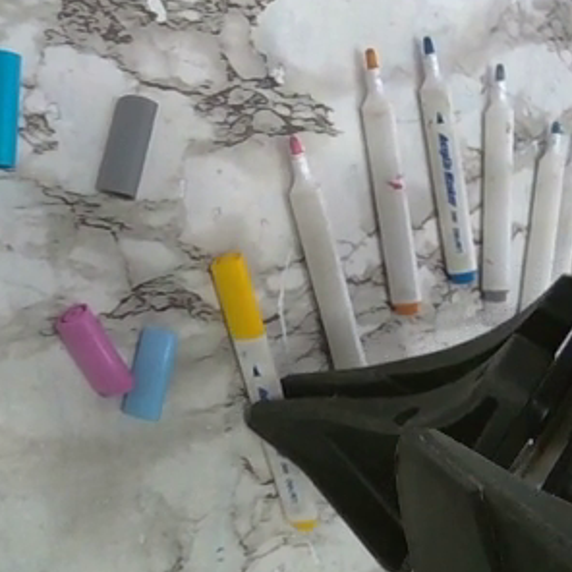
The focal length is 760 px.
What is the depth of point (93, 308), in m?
0.243
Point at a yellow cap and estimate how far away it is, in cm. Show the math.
Position in the image: (240, 312)
Edge pixels: (225, 256), (249, 339)
Size in the image = √((249 − 225)² + (339 − 256)²) = 86 px
True size ≈ 3.2 cm
Distance = focal length × true size / size in the image = 760 × 3.2 / 86 = 28.3 cm
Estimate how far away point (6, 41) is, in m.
0.210
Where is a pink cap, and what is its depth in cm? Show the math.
Position in the image: (82, 333)
Edge pixels: (68, 311), (120, 393)
Size in the image = √((120 − 68)² + (393 − 311)²) = 97 px
True size ≈ 3.1 cm
Distance = focal length × true size / size in the image = 760 × 3.1 / 97 = 24.3 cm
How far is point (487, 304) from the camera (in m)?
0.387
